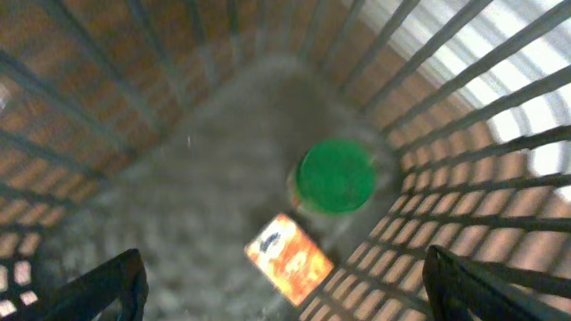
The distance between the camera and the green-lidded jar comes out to 9.8 inches.
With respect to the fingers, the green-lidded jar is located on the right.
